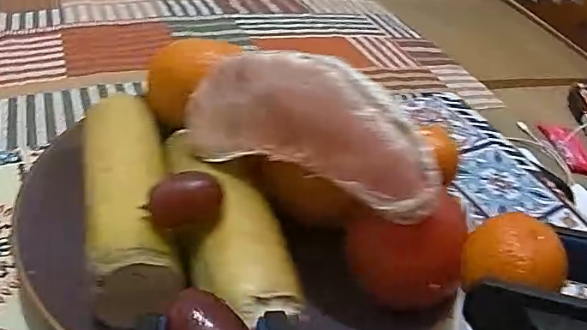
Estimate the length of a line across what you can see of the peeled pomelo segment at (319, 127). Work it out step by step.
True size ~ 4.2 cm
Endpoints: (306, 170), (341, 60)
Apparent size = sqrt((341 - 306)**2 + (170 - 60)**2) = 115 px
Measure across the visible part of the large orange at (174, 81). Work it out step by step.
True size ~ 4.2 cm
Endpoints: (152, 109), (207, 40)
Apparent size = sqrt((207 - 152)**2 + (109 - 40)**2) = 88 px
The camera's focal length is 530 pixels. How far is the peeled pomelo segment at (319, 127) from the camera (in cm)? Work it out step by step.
Distance from the camera = focal length * true size / apparent size = 530 * 4.2 / 115 = 19.4 cm
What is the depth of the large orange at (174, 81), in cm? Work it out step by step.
Distance from the camera = focal length * true size / apparent size = 530 * 4.2 / 88 = 25.3 cm
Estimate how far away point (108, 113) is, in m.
0.233
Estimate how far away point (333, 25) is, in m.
0.945
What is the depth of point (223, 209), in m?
0.190
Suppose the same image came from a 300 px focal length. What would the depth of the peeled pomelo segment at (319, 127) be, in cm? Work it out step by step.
Distance from the camera = focal length * true size / apparent size = 300 * 4.2 / 115 = 11.0 cm
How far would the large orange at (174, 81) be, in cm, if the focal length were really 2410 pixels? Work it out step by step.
Distance from the camera = focal length * true size / apparent size = 2410 * 4.2 / 88 = 115.0 cm
